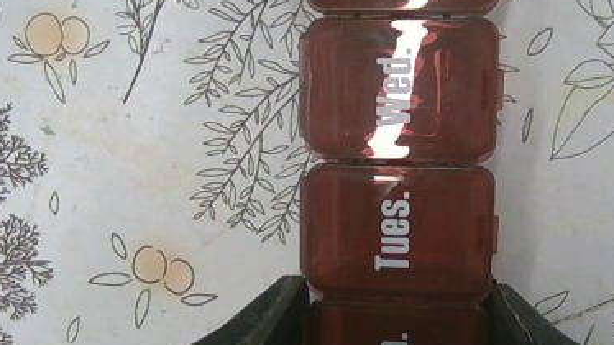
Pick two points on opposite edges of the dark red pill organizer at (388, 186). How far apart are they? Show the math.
Real size ≈ 3.8 cm
Opposite edges: (302, 186), (493, 186)
Apparent size = 493 - 302 = 191 px
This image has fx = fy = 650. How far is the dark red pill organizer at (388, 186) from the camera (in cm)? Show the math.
Depth = focal length · real size / apparent size = 650 · 3.8 / 191 = 12.9 cm
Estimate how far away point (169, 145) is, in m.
0.155
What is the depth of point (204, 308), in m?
0.160
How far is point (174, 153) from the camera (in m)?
0.155
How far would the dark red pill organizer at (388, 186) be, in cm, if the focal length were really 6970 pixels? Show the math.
Depth = focal length · real size / apparent size = 6970 · 3.8 / 191 = 138.7 cm
